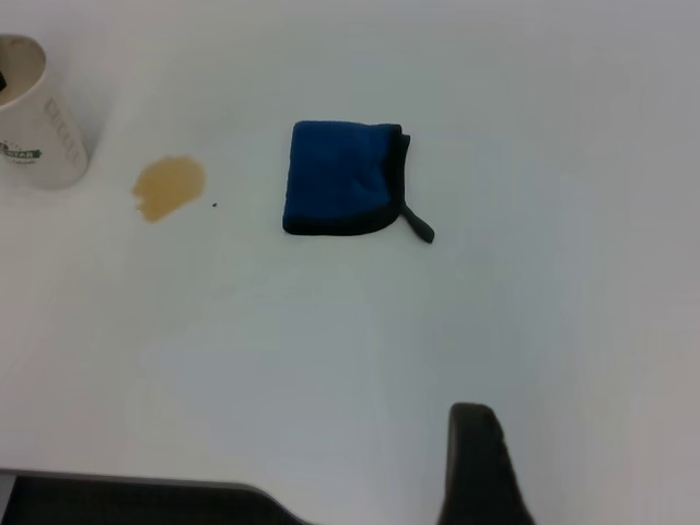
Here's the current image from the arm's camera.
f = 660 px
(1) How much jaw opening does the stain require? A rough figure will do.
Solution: roughly 66 millimeters
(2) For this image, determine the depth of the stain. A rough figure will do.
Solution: roughly 608 millimeters
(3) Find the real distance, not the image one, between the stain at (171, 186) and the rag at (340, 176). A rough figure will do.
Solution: roughly 155 millimeters
